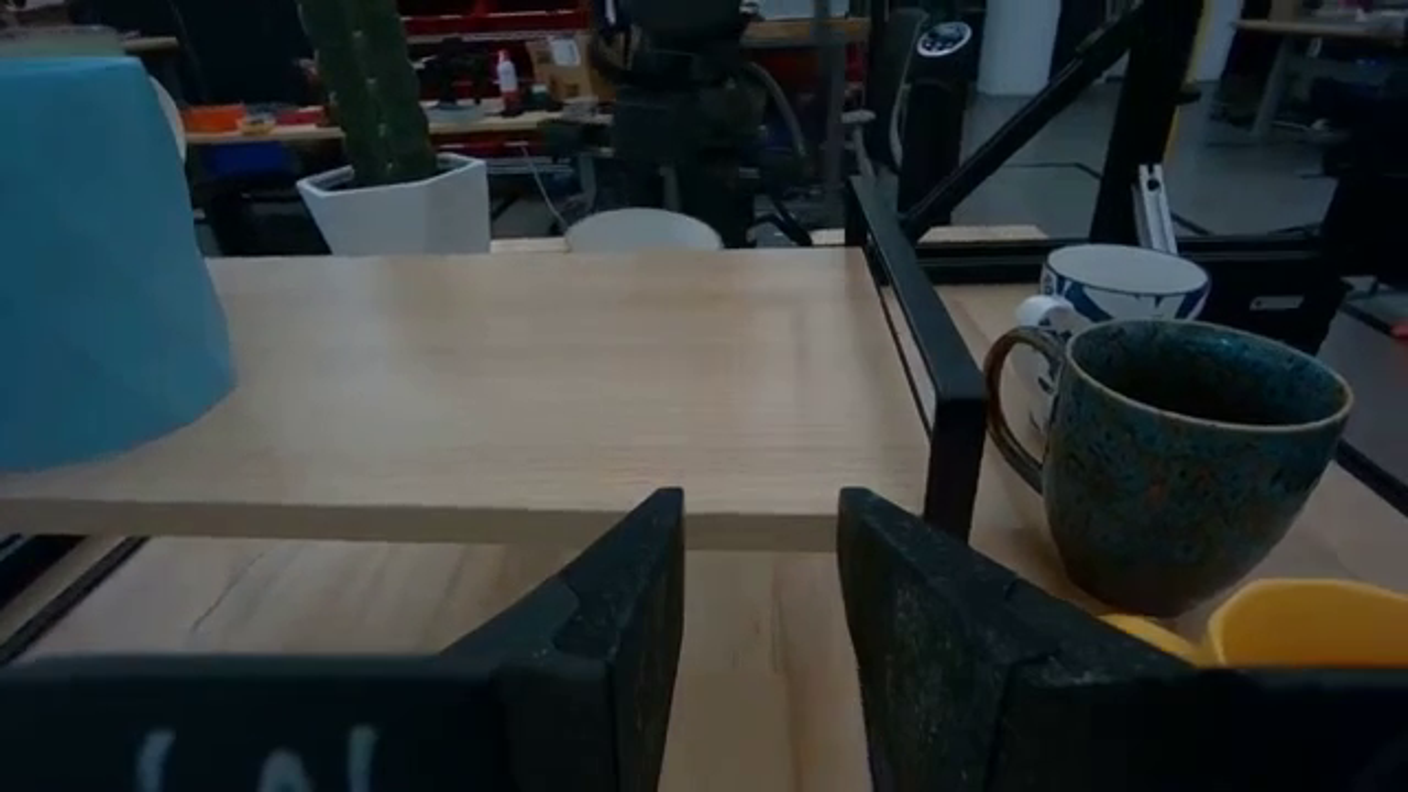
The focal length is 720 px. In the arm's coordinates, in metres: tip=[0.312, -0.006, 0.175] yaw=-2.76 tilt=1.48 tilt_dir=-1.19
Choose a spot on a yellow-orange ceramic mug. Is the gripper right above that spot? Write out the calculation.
Yellow-orange ceramic mug: at (1292, 623)
Where the gripper would land: (772, 686)
Offset right in the picture ≈ 0.159 m
Offset up in the picture ≈ 0.069 m
Picture right, in the arm's axes = (cos(yaw), sin(yaw)) = (cos(-2.76), sin(-2.76)) = (-0.928, -0.372)
Picture up, in the arm's axes = (-sin(yaw), cos(yaw)) = (0.372, -0.928)
Move = offset right * picture right + offset up * picture up = 0.159 * (-0.928, -0.372) + 0.069 * (0.372, -0.928) = (-0.122, -0.123) m
New position = tip + move = (0.312, -0.006) + (-0.122, -0.123) = (0.190, -0.129) m
Length of the move = sqrt((-0.122)^2 + (-0.123)^2) = 0.173 m
Lined up (within 0.02 m)? 0.173 >= 0.02, so no
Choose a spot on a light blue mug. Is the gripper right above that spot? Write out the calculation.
Light blue mug: at (1107, 282)
Where the gripper would land: (772, 686)
Offset right in the picture ≈ 0.206 m
Offset up in the picture ≈ 0.286 m
Picture right, in the arm's axes = (cos(yaw), sin(yaw)) = (cos(-2.76), sin(-2.76)) = (-0.928, -0.372)
Picture up, in the arm's axes = (-sin(yaw), cos(yaw)) = (0.372, -0.928)
Move = offset right * picture right + offset up * picture up = 0.206 * (-0.928, -0.372) + 0.286 * (0.372, -0.928) = (-0.085, -0.342) m
New position = tip + move = (0.312, -0.006) + (-0.085, -0.342) = (0.227, -0.348) m
Length of the move = sqrt((-0.085)^2 + (-0.342)^2) = 0.352 m
Lined up (within 0.02 m)? 0.352 >= 0.02, so no
